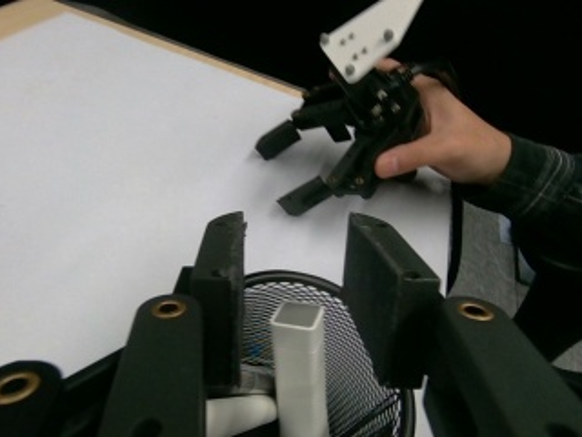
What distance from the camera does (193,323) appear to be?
6.5 centimetres

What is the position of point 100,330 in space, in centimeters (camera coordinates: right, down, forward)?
(-11.7, 6.9, 23.4)

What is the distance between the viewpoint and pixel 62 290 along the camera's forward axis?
24.4 cm

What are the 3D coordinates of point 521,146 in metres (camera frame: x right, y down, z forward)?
(0.189, -0.059, 0.339)

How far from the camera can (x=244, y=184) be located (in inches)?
13.73

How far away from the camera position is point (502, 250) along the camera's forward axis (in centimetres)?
137.8

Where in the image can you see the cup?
[331,284]

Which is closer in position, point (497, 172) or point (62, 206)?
point (62, 206)

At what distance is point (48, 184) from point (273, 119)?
8.98 inches

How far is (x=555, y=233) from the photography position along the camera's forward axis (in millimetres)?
359

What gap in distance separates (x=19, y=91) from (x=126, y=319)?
10.70 inches

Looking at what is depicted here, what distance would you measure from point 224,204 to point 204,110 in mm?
134

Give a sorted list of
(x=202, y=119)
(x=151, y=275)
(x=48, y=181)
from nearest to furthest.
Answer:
(x=151, y=275)
(x=48, y=181)
(x=202, y=119)

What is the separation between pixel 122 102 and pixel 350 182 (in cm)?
24.6

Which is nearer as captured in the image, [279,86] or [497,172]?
[497,172]

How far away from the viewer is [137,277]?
0.864 ft

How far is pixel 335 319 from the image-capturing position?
179 millimetres

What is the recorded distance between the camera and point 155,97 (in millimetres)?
403
